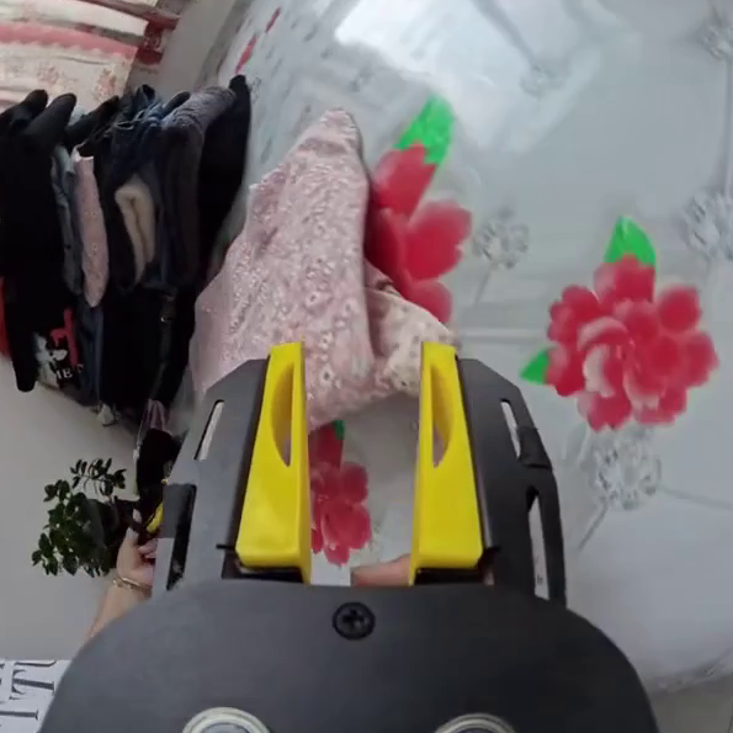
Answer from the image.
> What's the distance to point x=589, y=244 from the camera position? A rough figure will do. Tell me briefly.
Around 14 cm.
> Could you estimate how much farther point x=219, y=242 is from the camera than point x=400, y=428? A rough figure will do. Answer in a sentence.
Point x=219, y=242 is farther by 36 cm.
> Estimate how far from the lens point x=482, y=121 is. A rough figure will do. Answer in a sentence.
It's 18 cm away.
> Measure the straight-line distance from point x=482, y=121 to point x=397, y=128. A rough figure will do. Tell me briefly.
approx 9 cm
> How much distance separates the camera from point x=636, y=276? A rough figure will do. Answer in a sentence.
That's 12 cm.
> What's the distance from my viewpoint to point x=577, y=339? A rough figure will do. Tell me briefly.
Close to 15 cm.
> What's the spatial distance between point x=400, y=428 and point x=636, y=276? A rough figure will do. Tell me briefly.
About 16 cm, straight-line.
